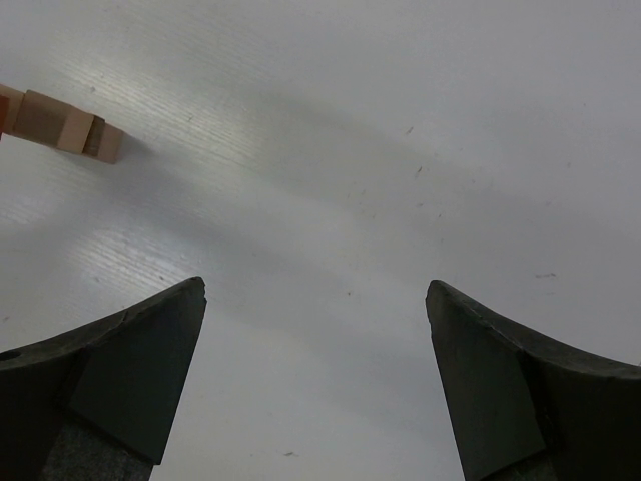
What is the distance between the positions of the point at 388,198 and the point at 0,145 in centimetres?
33.0

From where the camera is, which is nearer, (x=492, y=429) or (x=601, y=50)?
(x=492, y=429)

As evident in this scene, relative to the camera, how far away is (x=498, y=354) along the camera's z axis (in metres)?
0.086

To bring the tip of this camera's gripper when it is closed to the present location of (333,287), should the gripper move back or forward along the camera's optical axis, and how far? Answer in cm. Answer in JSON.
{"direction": "forward", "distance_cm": 19.8}

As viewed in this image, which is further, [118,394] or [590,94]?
[590,94]

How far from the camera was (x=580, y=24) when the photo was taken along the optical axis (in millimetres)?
344

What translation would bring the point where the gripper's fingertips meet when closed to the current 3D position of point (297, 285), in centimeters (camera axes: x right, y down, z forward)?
(-2.2, 2.2, 19.6)

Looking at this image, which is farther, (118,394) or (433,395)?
(433,395)

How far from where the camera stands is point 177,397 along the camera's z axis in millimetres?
122

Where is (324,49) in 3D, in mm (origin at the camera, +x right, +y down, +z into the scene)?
(-4, -161, 335)

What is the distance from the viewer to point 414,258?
13.73 inches

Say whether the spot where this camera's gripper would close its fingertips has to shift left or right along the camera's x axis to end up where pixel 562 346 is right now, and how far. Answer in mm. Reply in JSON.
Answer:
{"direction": "right", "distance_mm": 56}

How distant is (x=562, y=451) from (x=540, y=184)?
33.4 centimetres

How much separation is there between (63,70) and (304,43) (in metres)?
0.203

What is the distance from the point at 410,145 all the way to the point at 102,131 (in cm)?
24.8

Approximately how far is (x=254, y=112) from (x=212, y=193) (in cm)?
7.8

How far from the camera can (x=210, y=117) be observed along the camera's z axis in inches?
13.12

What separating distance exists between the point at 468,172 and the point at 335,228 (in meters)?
0.128

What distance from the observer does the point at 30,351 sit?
79 millimetres

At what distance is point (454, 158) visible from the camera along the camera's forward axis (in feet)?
1.133

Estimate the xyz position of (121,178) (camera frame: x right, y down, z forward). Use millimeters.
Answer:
(-176, -51, 333)

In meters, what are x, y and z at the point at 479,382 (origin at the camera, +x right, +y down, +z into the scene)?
(0.037, 0.035, 0.096)

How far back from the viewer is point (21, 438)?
0.209ft

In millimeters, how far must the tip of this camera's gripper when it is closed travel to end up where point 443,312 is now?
48

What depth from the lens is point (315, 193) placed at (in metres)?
0.341
